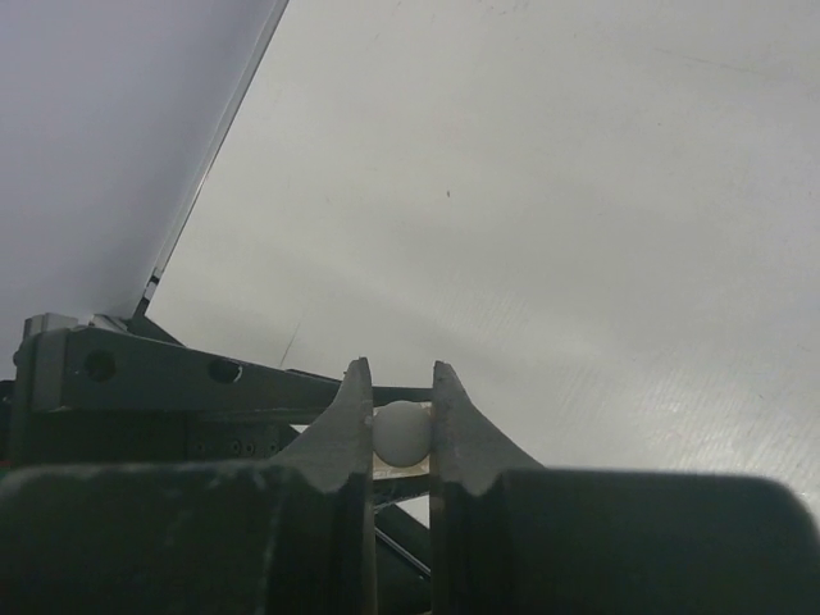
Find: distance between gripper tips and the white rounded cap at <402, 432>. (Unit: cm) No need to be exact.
3 cm away.

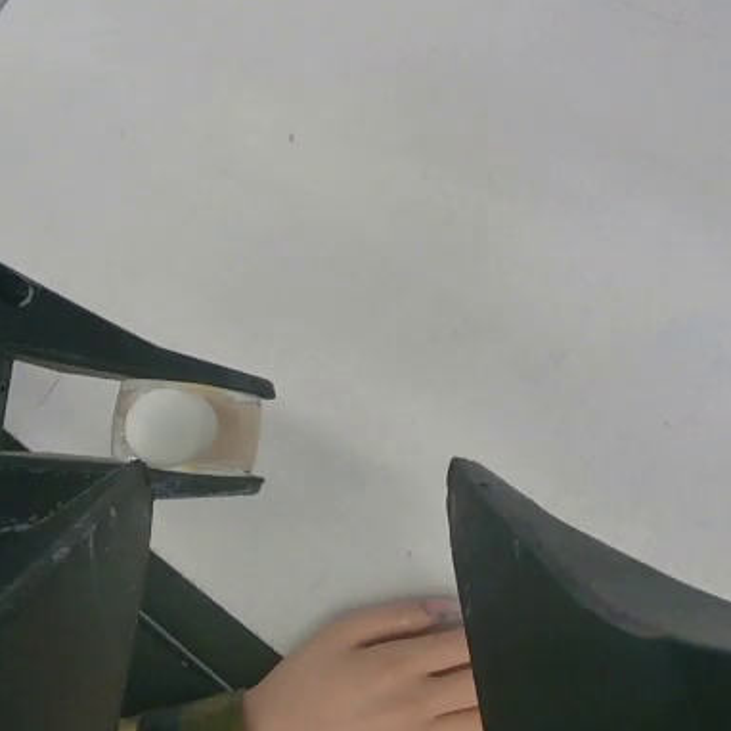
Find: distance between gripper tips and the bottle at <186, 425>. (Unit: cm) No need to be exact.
4 cm away.

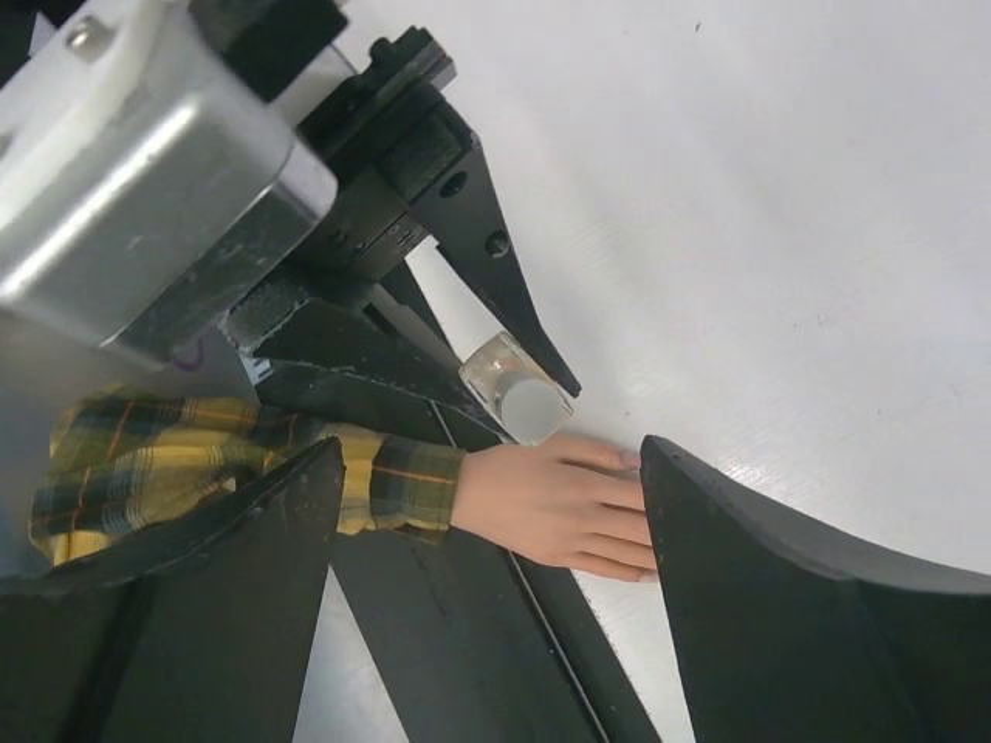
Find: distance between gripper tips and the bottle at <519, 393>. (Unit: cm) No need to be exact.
4 cm away.

